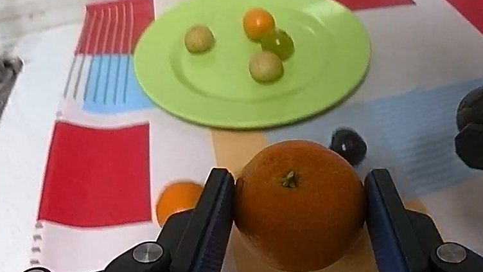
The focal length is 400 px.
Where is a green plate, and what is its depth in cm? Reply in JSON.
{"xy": [212, 90], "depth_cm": 32.4}
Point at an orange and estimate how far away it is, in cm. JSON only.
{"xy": [301, 203], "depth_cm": 10.2}
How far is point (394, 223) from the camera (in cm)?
9.0
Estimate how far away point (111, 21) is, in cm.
39.9
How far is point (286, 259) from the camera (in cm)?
10.3
